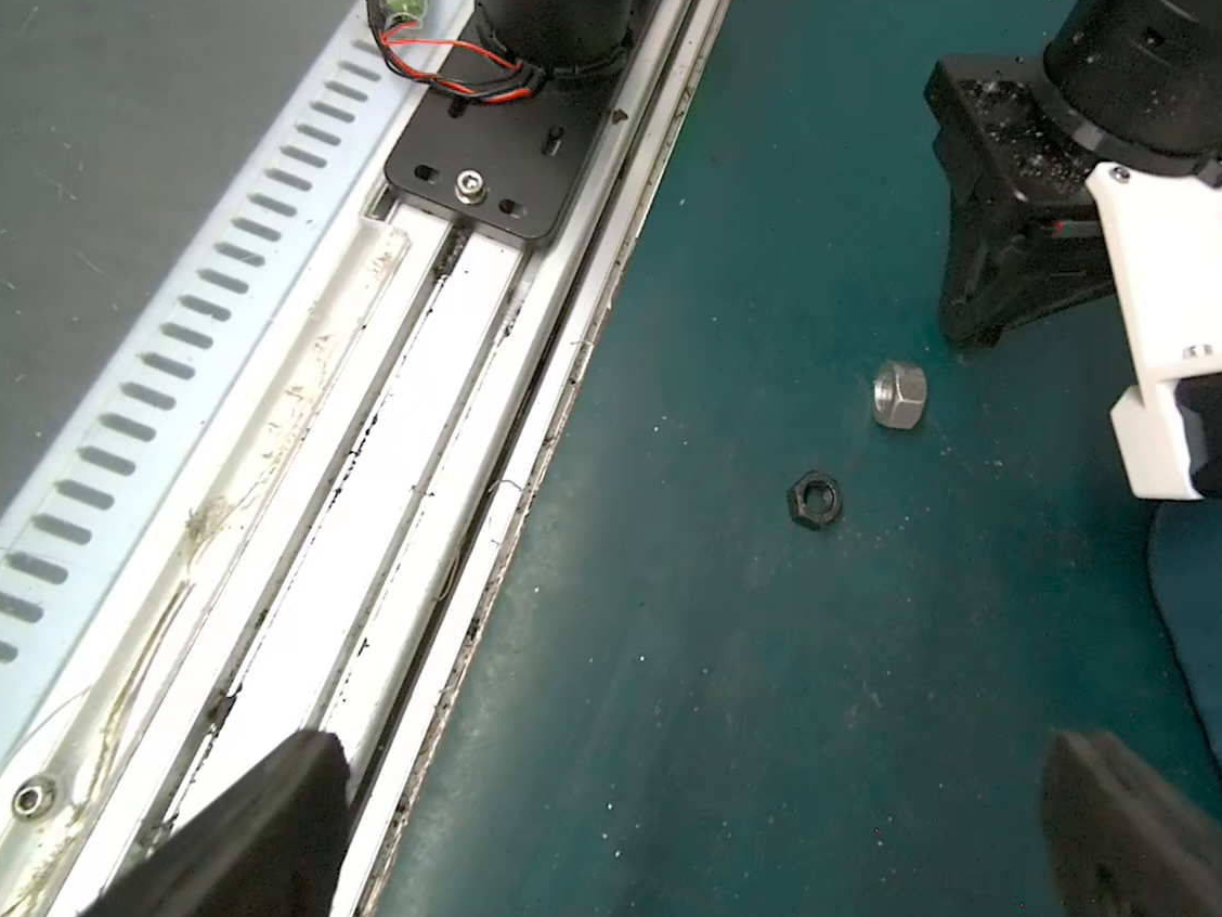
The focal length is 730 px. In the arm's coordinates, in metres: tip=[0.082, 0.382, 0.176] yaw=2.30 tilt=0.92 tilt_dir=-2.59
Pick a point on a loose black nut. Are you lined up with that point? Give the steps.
Loose black nut: at (813, 498)
Where the gripper would land if lowered straight down: (574, 746)
Gap right in the image ~ 0.088 m
Gap up in the image ~ 0.084 m
Image right, in the arm's axes = (cos(yaw), sin(yaw)) = (cos(2.30), sin(2.30)) = (-0.666, 0.746)
Image up, in the arm's axes = (-sin(yaw), cos(yaw)) = (-0.746, -0.666)
Move = gap right * image right + gap up * image up = 0.088 * (-0.666, 0.746) + 0.084 * (-0.746, -0.666) = (-0.121, 0.010) m
Goal = tip + move = (0.082, 0.382) + (-0.121, 0.010) = (-0.039, 0.392) m
Distance to move = sqrt((-0.121)**2 + 0.010**2) = 0.121 m
Lined up (within 0.02 m)? 0.121 >= 0.02, so no
